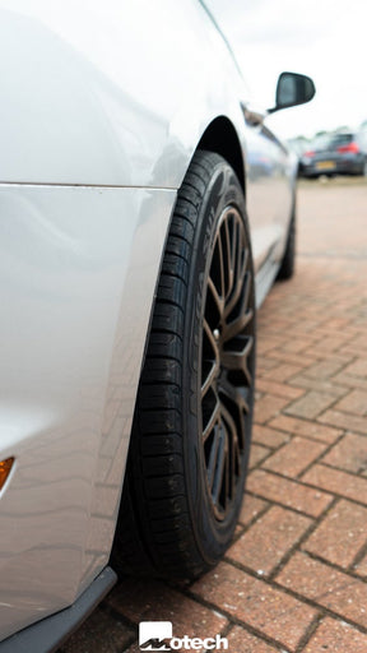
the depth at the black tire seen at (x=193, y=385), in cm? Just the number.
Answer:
144.5
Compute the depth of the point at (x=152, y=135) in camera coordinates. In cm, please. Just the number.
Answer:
131.4
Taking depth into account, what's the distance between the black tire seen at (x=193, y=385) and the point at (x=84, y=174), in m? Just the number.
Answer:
0.403
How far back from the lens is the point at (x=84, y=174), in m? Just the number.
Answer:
1.208
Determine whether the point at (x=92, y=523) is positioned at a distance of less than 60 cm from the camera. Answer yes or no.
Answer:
No.
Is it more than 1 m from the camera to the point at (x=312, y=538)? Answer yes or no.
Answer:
Yes.
